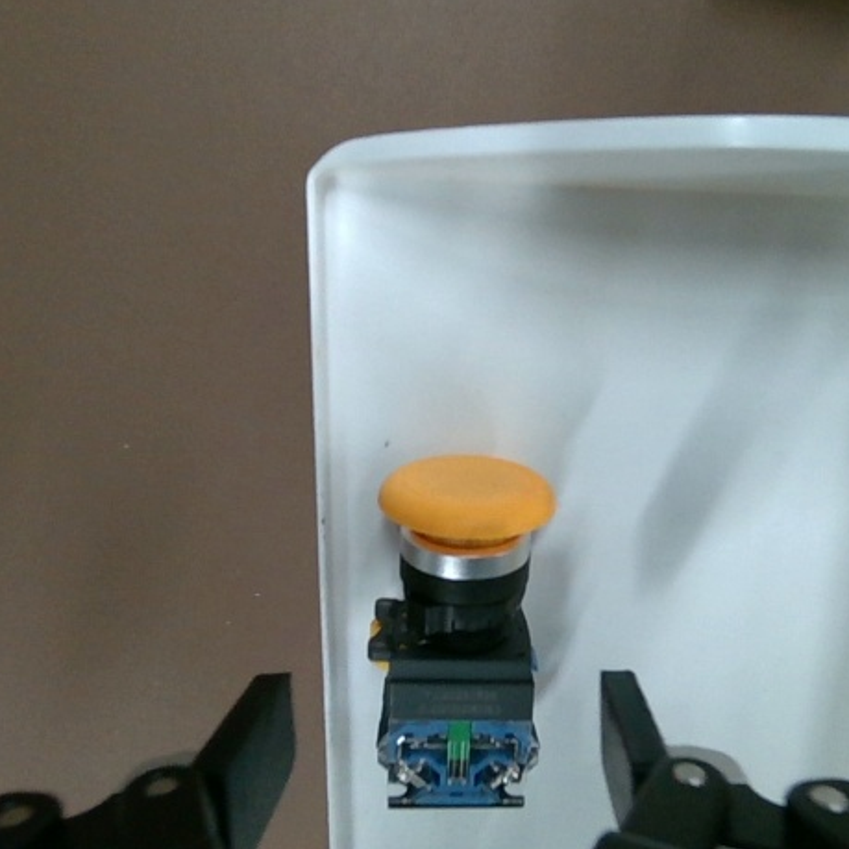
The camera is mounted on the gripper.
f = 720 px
Input: Find the depth of the pulled-out drawer seen at x=783, y=361. [millimetres] Digits only.
Output: 198
Input: Move the jaws to point at the pulled-out drawer seen at x=783, y=361: how far each way, in millimetres?
Output: right 92, then up 77
